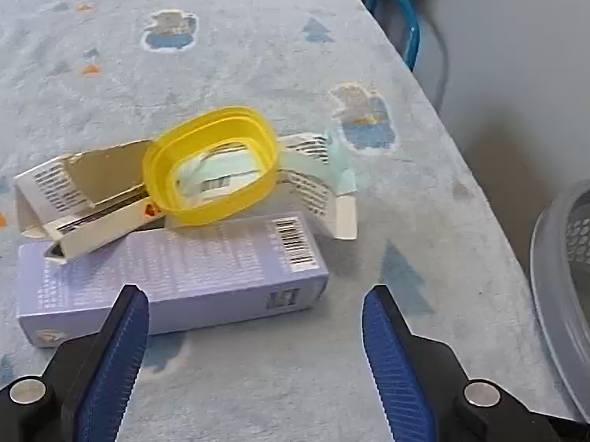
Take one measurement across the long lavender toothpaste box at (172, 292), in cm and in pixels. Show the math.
Real span ≈ 5.0 cm
Edge pixels: (165, 228), (177, 330)
Span in pixels = √((177 - 165)² + (330 - 228)²) = 103 px
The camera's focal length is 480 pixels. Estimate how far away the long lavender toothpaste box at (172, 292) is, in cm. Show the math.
Depth = focal length × real span / span in pixels = 480 × 5.0 / 103 = 23.3 cm
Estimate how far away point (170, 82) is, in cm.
38.4
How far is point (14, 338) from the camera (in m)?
0.216
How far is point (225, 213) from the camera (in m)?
0.239
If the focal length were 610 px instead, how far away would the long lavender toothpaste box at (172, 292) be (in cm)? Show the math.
Depth = focal length × real span / span in pixels = 610 × 5.0 / 103 = 29.6 cm
